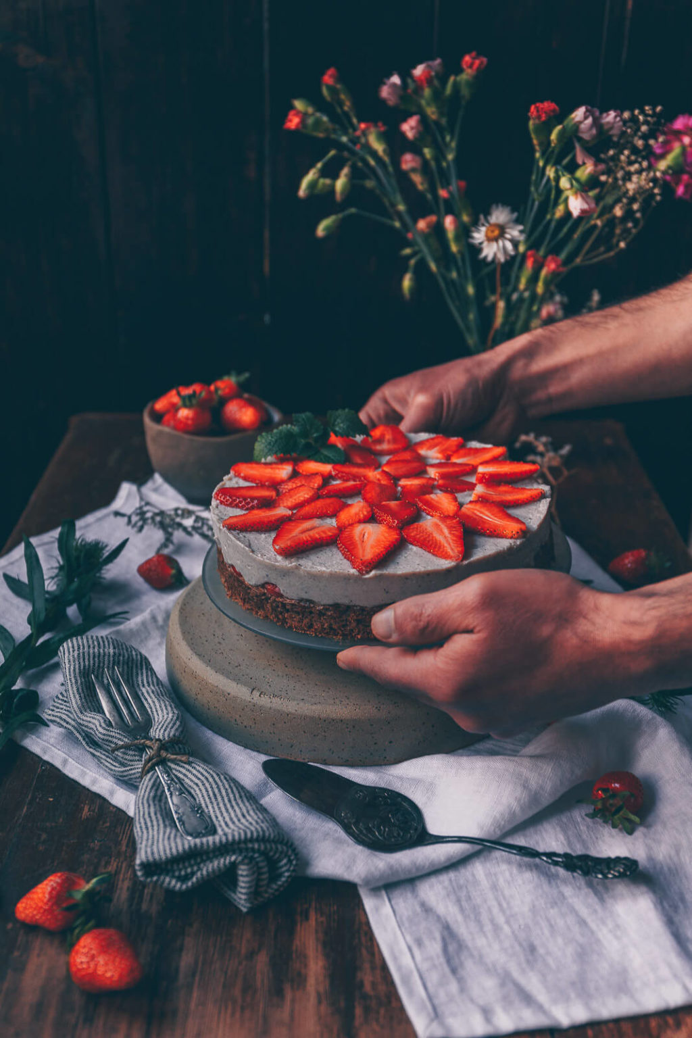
<question>Any idea how wide the ceramic bowl located at (198, 454) is?</question>
<answer>approx. 4.7 inches</answer>
<question>What is the longest measurement of the strawberry cake located at (374, 528)?</question>
<answer>approx. 8.6 inches</answer>
<question>Distance of the strawberry cake located at (374, 528) from the lens?</question>
<answer>approx. 30.5 inches</answer>
<question>Figure out whether the ceramic cake stand located at (290, 687) or the ceramic bowl located at (198, 454) is nearer the camera.</question>
<answer>the ceramic cake stand</answer>
